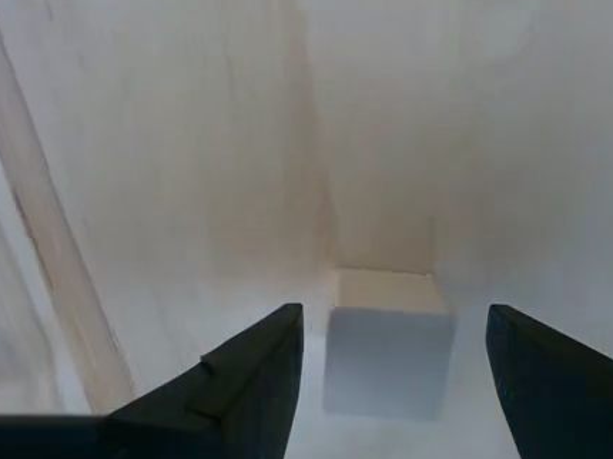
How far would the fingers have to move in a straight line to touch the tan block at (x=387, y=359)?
The fingertips are 10 millimetres from the tan block at (x=387, y=359).
